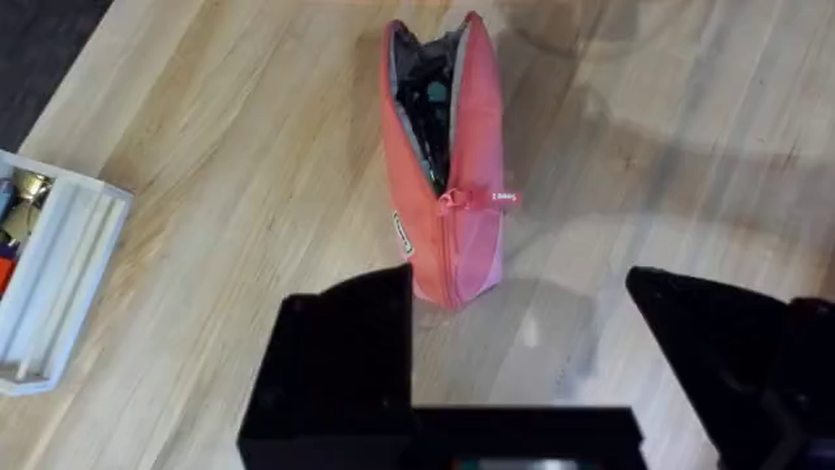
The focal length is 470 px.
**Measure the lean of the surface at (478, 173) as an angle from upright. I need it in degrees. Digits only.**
48

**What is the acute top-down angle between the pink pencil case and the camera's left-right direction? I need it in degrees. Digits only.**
84

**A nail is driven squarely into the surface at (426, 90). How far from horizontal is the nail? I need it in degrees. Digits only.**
77

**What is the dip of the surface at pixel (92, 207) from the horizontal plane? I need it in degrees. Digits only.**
32

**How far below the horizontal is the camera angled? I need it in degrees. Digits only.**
79

